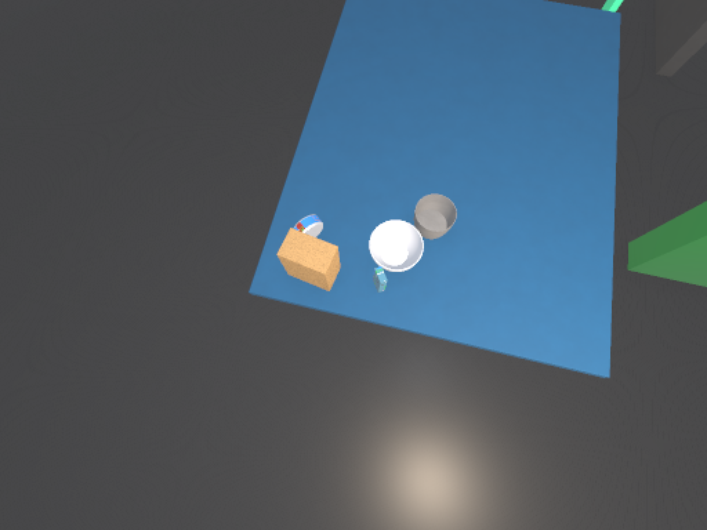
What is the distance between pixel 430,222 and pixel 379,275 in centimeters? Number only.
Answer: 26.0
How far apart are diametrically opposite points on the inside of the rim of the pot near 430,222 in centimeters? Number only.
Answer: 10.8
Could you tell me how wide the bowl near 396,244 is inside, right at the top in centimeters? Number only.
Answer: 13.7
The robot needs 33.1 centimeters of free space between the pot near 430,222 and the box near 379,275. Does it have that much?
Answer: no
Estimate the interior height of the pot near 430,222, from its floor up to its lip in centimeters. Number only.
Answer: 7.3
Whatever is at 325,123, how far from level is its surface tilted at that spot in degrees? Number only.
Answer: 0
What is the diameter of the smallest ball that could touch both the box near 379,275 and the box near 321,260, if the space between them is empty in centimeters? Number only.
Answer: 9.5
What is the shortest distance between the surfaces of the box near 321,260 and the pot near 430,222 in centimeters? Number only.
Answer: 23.2
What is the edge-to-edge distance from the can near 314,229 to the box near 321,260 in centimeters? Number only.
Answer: 1.2
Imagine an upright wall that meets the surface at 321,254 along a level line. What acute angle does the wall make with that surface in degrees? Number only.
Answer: 90
